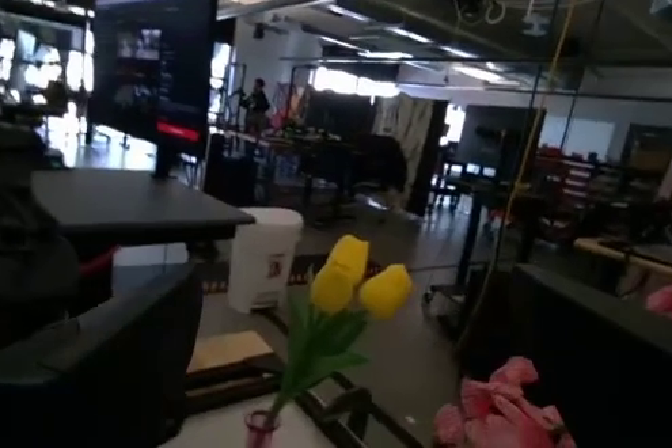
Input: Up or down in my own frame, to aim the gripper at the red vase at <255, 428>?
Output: Move the gripper down.
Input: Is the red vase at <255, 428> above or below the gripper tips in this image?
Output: In the image, the red vase at <255, 428> is below the gripper tips.
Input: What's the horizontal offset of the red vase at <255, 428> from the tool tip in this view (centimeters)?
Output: Looks like 7.1 centimeters left.
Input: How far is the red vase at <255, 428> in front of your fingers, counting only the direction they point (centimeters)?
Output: Approx. 22.3 centimeters.
